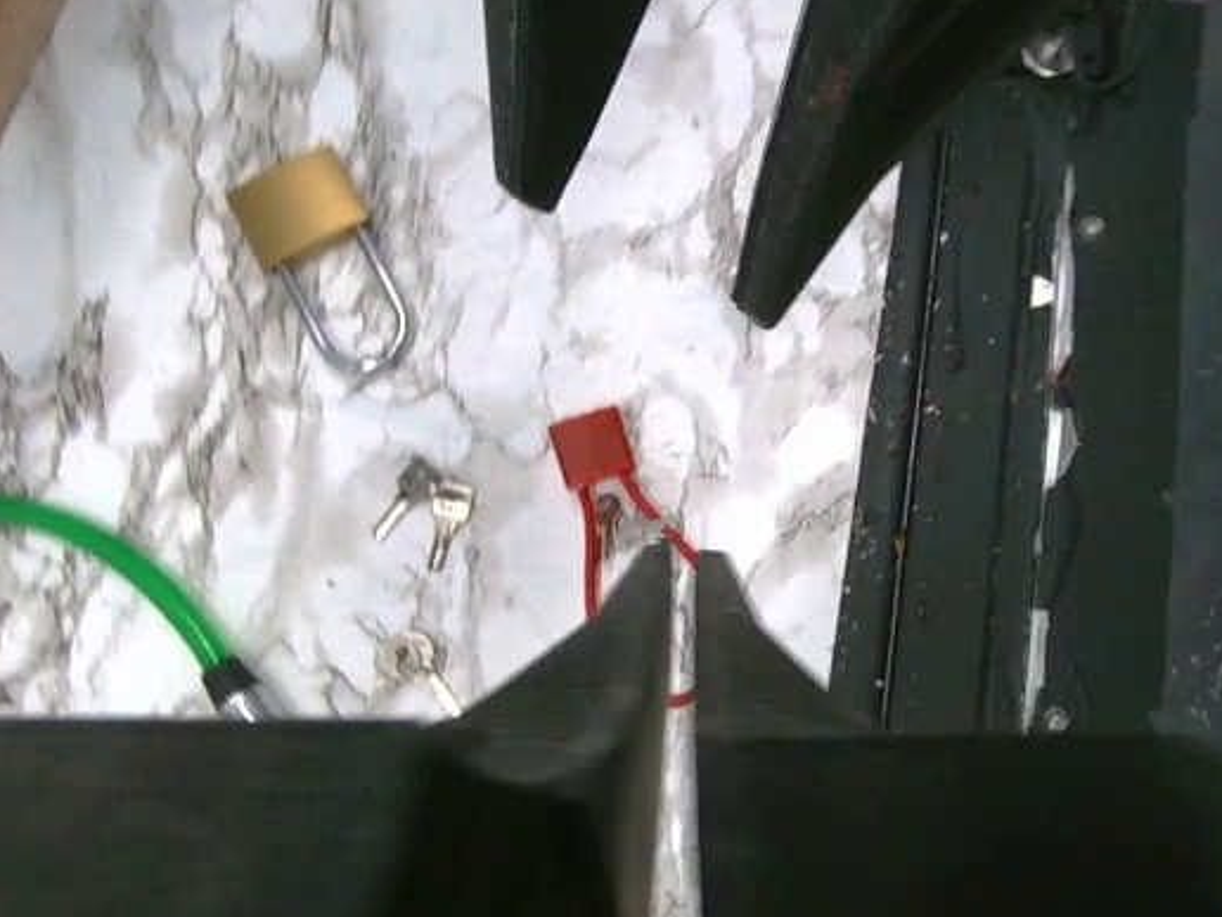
Prompt: If you push the brass padlock toward the centre of the photo, on which side of it are you, right or left?
Response: left

Prompt: To slide the brass padlock toward the centre of the photo, which side of it should you push on, right or left?
Response: left

